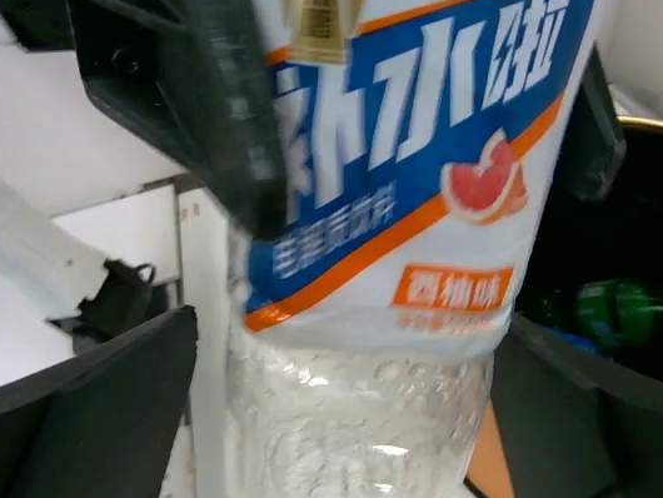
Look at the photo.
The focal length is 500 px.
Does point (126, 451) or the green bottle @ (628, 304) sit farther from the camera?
green bottle @ (628, 304)
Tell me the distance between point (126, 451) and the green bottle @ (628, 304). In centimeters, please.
40.8
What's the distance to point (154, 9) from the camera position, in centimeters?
9.5
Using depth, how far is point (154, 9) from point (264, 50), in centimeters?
3.6
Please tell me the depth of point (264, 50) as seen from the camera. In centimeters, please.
7.3
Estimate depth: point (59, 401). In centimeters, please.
8.4
